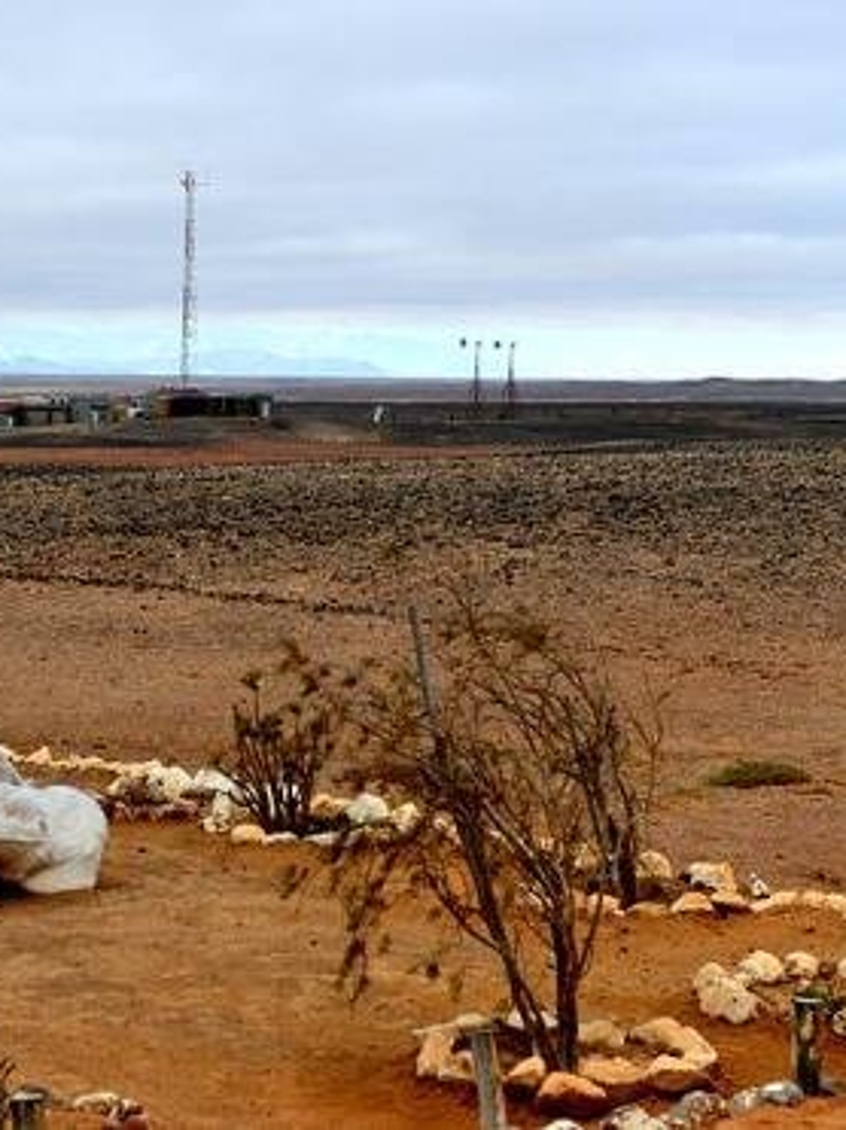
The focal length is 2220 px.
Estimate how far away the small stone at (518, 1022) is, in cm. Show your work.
Edges: (498, 1018), (556, 1019)
Real size ≈ 20.5 cm
Size in the image = √((556 - 498)² + (1019 - 1018)²) = 58 px
Depth = focal length · real size / size in the image = 2220 · 20.5 / 58 = 784.7 cm
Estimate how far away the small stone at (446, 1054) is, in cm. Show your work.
Edges: (443, 1023), (443, 1083)
Real size ≈ 20.4 cm
Size in the image = 1083 - 1023 = 60 px
Depth = focal length · real size / size in the image = 2220 · 20.4 / 60 = 754.8 cm
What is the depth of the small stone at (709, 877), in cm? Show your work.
Edges: (680, 876), (736, 877)
Real size ≈ 26.2 cm
Size in the image = √((736 - 680)² + (877 - 876)²) = 56 px
Depth = focal length · real size / size in the image = 2220 · 26.2 / 56 = 1038.6 cm
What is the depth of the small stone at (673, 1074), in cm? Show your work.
Edges: (645, 1075), (710, 1077)
Real size ≈ 20.9 cm
Size in the image = √((710 - 645)² + (1077 - 1075)²) = 65 px
Depth = focal length · real size / size in the image = 2220 · 20.9 / 65 = 713.8 cm
